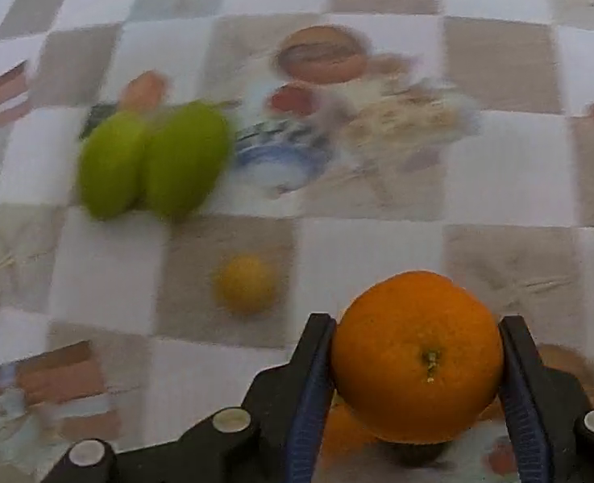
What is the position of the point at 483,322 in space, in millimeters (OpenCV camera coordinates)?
(39, 18, 101)

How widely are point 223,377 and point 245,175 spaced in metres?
0.097

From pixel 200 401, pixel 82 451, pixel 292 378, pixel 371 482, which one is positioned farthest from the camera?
pixel 200 401

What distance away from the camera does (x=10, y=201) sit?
0.267 metres

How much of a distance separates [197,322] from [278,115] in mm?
111

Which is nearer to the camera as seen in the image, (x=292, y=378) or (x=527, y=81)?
(x=292, y=378)

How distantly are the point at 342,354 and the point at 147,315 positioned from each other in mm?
150

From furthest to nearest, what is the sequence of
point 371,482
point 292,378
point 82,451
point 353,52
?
point 353,52 > point 371,482 > point 292,378 > point 82,451

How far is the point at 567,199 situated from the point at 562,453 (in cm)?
17.6

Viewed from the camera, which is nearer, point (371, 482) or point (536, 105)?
point (371, 482)

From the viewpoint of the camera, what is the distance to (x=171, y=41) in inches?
10.95

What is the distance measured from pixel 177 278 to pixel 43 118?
14.7 centimetres

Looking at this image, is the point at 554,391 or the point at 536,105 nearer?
the point at 554,391

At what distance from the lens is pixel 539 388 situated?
85mm

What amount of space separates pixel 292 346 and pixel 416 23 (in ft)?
0.605

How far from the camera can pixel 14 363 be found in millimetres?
237

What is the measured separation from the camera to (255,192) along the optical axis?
0.241m

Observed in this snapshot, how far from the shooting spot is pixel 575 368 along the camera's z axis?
0.190 m

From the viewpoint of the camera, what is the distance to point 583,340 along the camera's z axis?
19.3 centimetres

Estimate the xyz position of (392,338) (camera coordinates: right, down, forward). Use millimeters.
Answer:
(19, 20, 100)

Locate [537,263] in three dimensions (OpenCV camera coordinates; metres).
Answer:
(0.109, 0.011, 0.207)

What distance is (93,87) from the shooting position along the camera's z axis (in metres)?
0.279

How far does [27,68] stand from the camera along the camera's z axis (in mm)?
297
